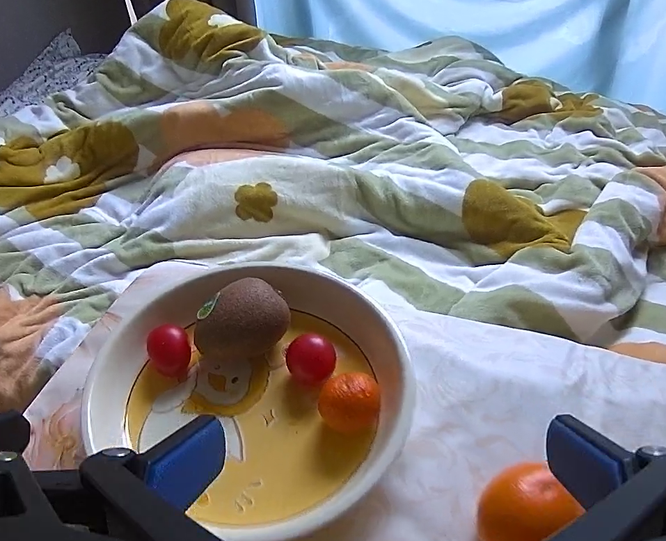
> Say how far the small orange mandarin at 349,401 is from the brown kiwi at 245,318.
I'd say 8.0 cm.
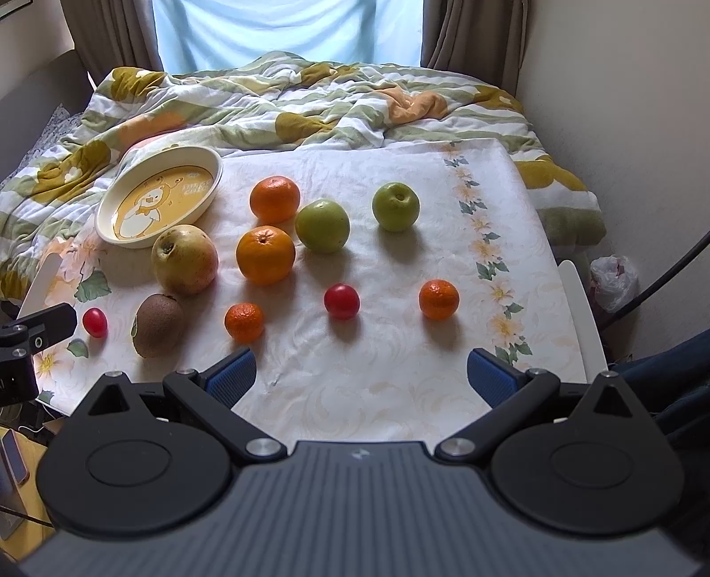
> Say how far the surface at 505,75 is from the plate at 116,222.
I'd say 145.4 cm.
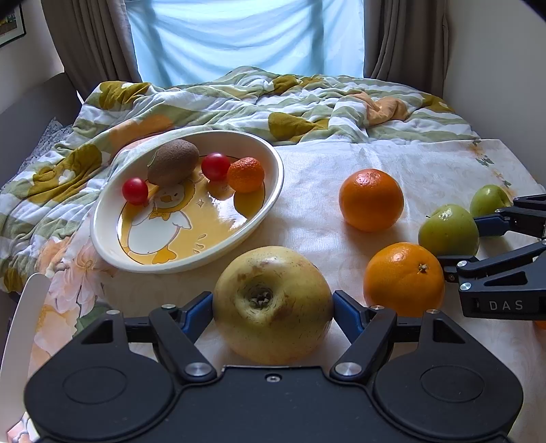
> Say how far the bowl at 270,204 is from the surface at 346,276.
I'd say 7.7 cm.
